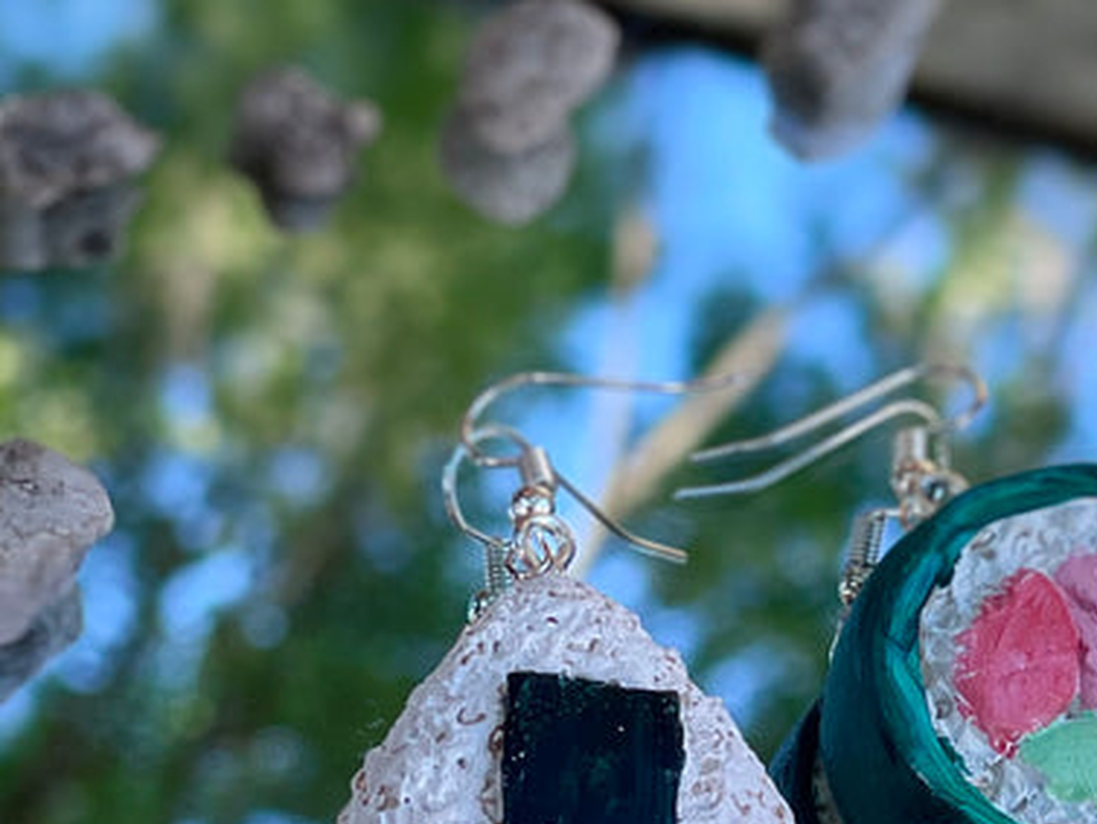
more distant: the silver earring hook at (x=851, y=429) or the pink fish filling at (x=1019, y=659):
the silver earring hook
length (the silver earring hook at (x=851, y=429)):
1.9 cm
